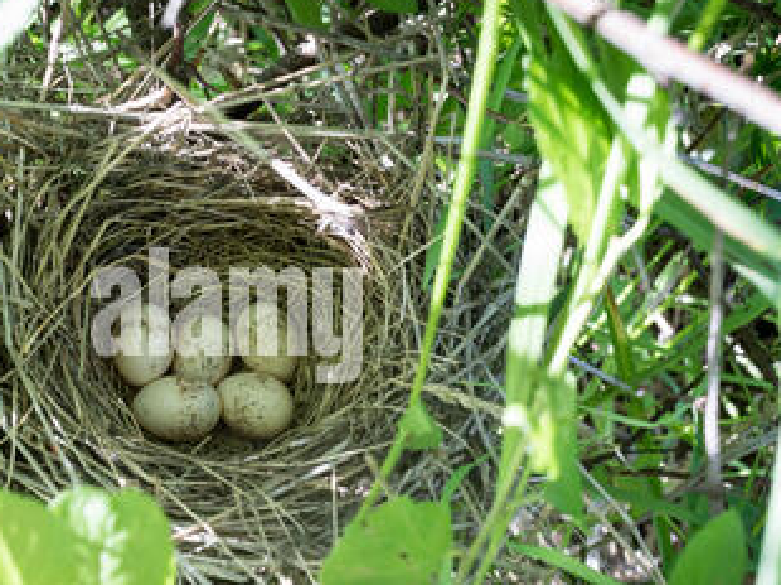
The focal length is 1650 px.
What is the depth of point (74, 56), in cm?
38.2
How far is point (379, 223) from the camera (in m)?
0.399
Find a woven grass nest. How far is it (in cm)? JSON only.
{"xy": [76, 399], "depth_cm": 38.8}
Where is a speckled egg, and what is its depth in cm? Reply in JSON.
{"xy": [177, 409], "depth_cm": 42.9}
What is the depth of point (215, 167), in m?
0.409
